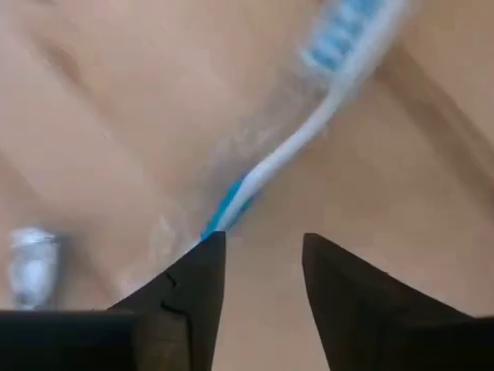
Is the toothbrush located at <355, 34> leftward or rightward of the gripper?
right
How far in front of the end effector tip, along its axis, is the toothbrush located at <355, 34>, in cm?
about 2.3 cm
